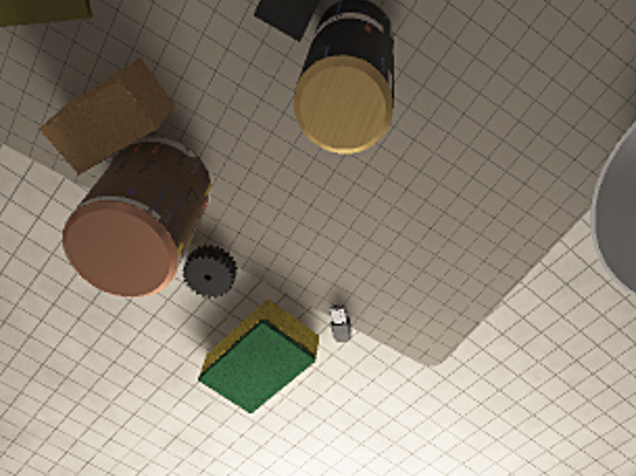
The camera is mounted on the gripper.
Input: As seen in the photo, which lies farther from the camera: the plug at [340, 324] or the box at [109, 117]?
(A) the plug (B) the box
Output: (A) the plug
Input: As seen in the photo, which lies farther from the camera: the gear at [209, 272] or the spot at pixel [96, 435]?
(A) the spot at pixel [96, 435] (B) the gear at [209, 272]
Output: (A) the spot at pixel [96, 435]
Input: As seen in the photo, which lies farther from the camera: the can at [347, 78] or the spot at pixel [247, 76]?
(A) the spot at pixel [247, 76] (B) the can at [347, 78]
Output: (A) the spot at pixel [247, 76]
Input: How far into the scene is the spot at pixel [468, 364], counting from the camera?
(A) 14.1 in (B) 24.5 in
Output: (B) 24.5 in
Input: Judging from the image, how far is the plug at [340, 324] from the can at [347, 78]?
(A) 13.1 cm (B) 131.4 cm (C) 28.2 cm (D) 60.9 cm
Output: (C) 28.2 cm
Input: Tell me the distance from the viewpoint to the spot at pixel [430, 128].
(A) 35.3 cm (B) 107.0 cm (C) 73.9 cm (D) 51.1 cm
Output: (D) 51.1 cm
